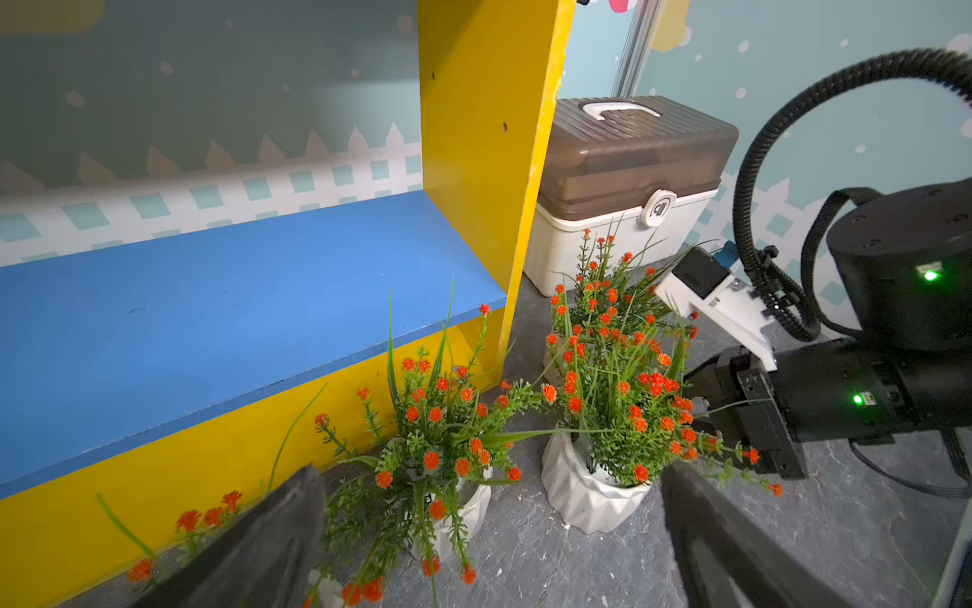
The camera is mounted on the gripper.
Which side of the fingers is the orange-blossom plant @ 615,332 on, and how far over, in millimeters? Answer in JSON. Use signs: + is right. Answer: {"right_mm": 100}
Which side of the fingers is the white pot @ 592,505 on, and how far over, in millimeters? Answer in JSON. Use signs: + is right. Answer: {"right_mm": 84}
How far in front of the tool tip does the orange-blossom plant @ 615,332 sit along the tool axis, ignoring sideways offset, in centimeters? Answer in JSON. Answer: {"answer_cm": 16.6}
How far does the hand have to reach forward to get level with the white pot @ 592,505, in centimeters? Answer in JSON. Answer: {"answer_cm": 11.3}
